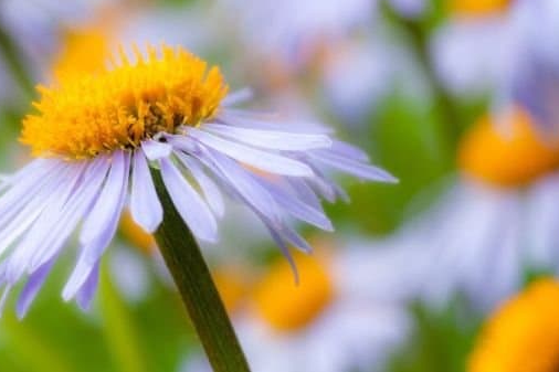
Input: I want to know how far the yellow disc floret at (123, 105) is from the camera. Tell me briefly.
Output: Estimated at 165 mm.
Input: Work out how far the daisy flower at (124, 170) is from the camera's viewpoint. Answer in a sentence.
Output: It's 158 mm away.
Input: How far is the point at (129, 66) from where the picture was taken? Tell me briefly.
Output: Estimated at 171 mm.
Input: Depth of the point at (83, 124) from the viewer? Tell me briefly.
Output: Estimated at 165 mm.
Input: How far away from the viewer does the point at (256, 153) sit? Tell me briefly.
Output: Maybe 157 mm.
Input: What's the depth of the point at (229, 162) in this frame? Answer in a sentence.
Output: I'd say 156 mm.
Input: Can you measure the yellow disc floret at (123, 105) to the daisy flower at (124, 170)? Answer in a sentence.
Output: That's roughly 8 mm.
